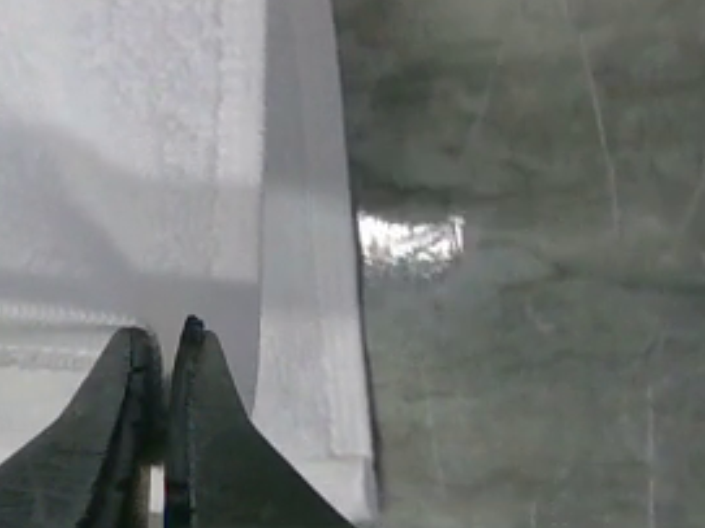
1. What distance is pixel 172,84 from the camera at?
Roughly 19.6 cm.
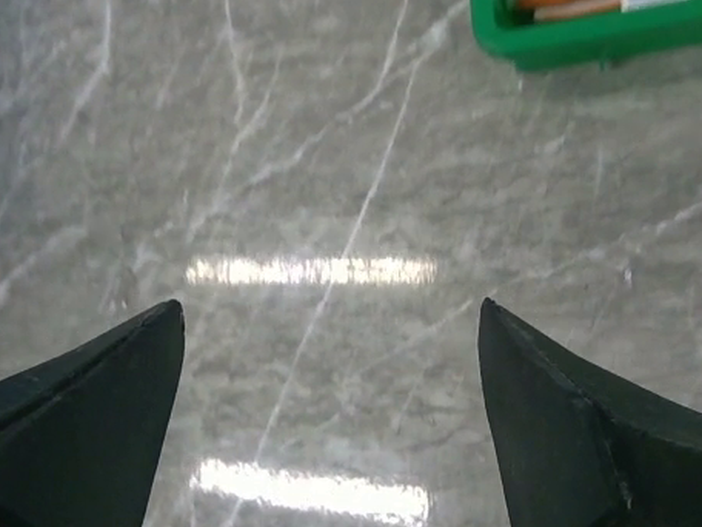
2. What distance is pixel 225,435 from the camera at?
Roughly 39.2 cm.
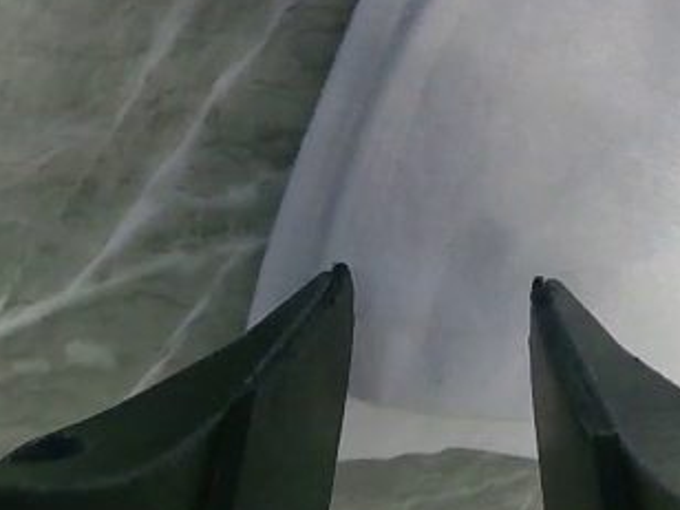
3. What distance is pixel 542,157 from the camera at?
Roughly 16.6 cm.
